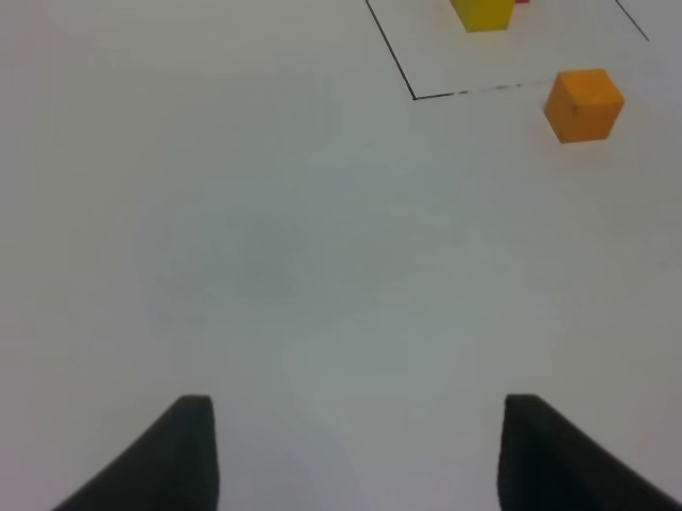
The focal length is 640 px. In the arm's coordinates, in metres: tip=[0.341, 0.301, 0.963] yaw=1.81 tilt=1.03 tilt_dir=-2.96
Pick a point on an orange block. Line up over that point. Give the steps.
Orange block: pixel (586, 101)
Spot straight below the gripper: below the image
Gap right in the image ≈ 0.202 m
Gap up in the image ≈ 0.341 m
Image right, in the arm's axes = (cos(yaw), sin(yaw)) = (cos(1.81), sin(1.81)) = (-0.237, 0.972)
Image up, in the arm's axes = (-sin(yaw), cos(yaw)) = (-0.972, -0.237)
Move = gap right × image right + gap up × image up = 0.202 × (-0.237, 0.972) + 0.341 × (-0.972, -0.237) = (-0.379, 0.116) m
Goal = tip + move = (0.341, 0.301) + (-0.379, 0.116) = (-0.038, 0.417) m
Distance to move = √((-0.379)² + 0.116²) = 0.396 m
Lined up before moving (within 0.02 m)? 0.396 ≥ 0.02, so no
